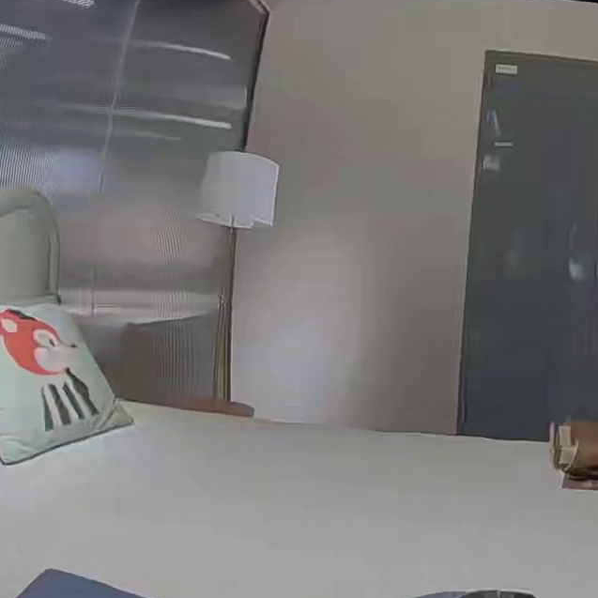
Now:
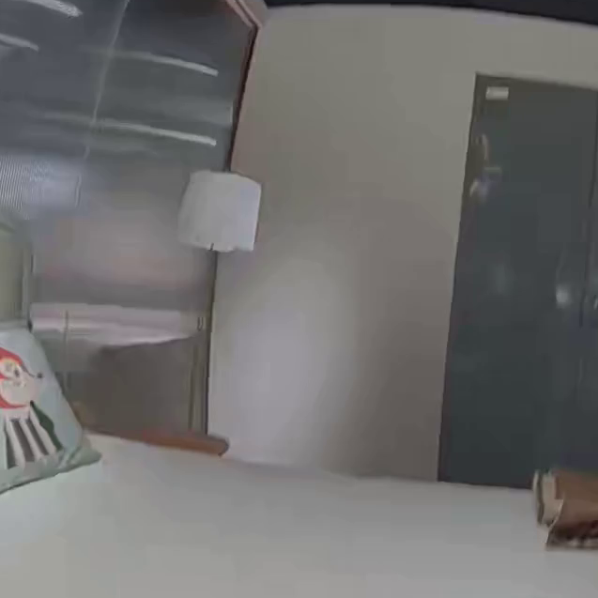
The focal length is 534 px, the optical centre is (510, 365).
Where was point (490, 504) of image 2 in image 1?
[508, 452]
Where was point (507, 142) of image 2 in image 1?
[517, 117]
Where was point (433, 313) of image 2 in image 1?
[449, 285]
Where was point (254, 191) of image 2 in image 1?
[272, 169]
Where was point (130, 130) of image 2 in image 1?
[150, 115]
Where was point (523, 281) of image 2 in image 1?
[536, 252]
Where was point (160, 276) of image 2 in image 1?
[181, 255]
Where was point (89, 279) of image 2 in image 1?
[114, 259]
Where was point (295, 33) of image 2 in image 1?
[306, 17]
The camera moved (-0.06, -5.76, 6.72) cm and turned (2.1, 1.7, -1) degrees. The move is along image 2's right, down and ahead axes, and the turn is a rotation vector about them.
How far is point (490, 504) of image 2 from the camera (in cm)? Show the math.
Same point in image 1: (508, 452)
Lens distortion: small
With the camera's turn undone = (508, 452) rotated by (-2.1, -1.7, 1) degrees = (490, 472)
Shift in y = 472 - 504 = -32 px
Pixels from centre = 472 - 365 = 107 px
Depth = (focal length × move down - pixels from centre × move ahead) / shift = (534 × (-5.76) - 107 × 6.72) / (-32) = (-3075.84 - 719.04) / (-32) = -3794.88 / (-32) = 118.6 cm
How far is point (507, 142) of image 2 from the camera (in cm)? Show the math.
Same point in image 1: (517, 117)
Lens distortion: too large to triangulate
Estimated depth ≈ 282.1 cm
